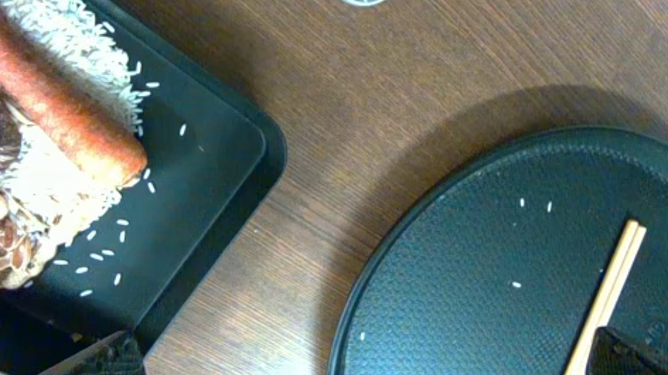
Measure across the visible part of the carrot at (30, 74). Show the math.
Physical size ≈ 2.3 cm
Endpoints: (10, 96), (44, 60)
Size in pixels = √((44 − 10)² + (96 − 60)²) = 50 px
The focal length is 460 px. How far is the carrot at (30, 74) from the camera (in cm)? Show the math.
Depth = focal length × physical size / size in pixels = 460 × 2.3 / 50 = 21.2 cm
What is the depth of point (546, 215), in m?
0.34
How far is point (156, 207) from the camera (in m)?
0.27
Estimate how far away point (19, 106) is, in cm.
22.6
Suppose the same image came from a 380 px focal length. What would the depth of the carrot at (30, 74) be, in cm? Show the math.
Depth = focal length × physical size / size in pixels = 380 × 2.3 / 50 = 17.5 cm
